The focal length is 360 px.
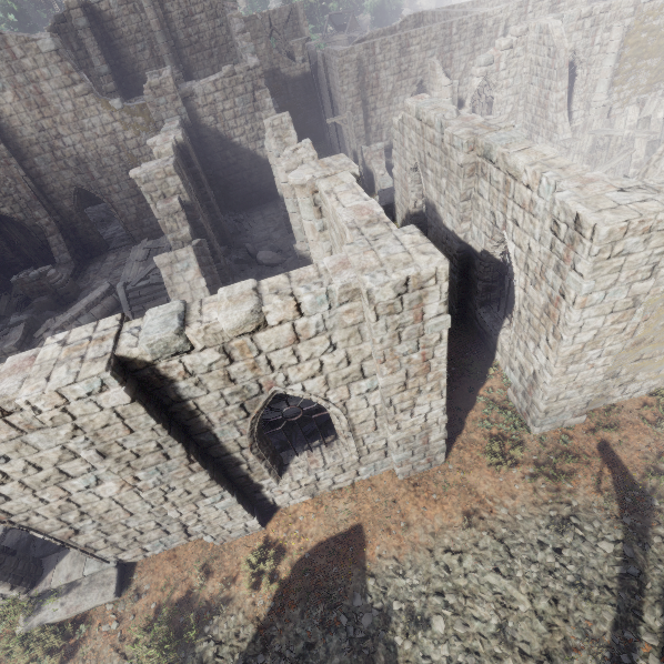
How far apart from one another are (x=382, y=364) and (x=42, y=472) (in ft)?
20.6

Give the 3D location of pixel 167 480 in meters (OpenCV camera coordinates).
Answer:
(-3.12, 2.81, 6.78)

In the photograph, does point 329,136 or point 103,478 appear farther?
point 329,136

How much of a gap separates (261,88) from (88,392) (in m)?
20.9

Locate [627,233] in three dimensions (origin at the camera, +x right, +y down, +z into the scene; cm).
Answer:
(458, -152, 545)

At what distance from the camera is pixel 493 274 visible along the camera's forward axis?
10606 mm

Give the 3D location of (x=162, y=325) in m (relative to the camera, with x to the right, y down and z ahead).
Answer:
(-2.48, -0.09, 5.24)

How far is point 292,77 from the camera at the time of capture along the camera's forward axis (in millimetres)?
33510

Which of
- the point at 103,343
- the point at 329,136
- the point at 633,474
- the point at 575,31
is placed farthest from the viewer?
the point at 329,136

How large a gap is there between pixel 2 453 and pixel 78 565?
17.1 ft

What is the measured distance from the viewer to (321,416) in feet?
34.4

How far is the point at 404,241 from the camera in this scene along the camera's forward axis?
5.62 meters

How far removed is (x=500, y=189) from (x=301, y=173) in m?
4.86

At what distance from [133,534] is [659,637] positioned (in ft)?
35.1

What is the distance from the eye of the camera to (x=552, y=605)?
6835 mm

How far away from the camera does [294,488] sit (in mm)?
8924

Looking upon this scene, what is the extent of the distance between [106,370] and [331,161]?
23.5 ft

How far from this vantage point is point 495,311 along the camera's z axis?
36.5 ft

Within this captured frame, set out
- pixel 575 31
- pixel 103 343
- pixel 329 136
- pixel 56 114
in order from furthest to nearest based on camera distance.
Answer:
1. pixel 329 136
2. pixel 575 31
3. pixel 56 114
4. pixel 103 343

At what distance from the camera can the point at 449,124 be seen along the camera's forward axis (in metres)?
10.3

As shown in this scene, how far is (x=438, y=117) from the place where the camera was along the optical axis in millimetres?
10974

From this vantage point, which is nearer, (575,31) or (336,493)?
(336,493)

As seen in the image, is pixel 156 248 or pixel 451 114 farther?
pixel 156 248
